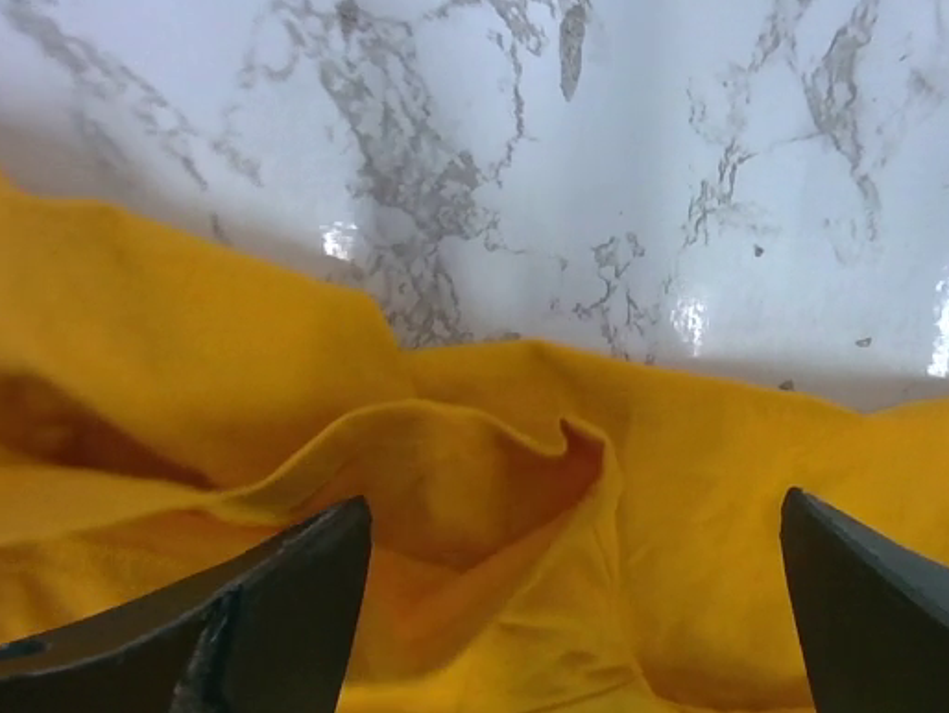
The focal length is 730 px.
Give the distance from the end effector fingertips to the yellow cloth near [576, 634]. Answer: I'd put it at 5.3 cm.
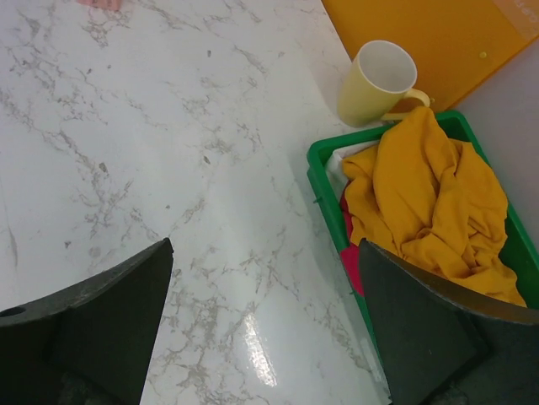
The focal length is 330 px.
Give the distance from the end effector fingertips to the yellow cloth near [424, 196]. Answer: I'd put it at 29.2 cm.
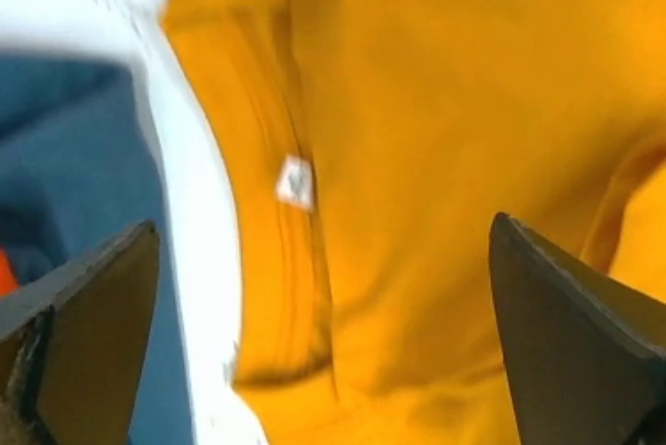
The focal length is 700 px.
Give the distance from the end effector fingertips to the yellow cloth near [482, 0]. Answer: I'd put it at 10.8 cm.
